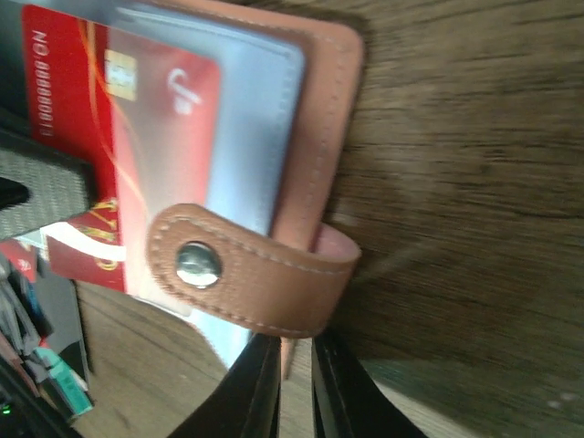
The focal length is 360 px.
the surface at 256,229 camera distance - 8.6 centimeters
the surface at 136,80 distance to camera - 9.3 centimeters
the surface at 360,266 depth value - 8.2 centimeters
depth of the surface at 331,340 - 8.2 centimeters
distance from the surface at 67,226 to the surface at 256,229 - 7.8 centimeters
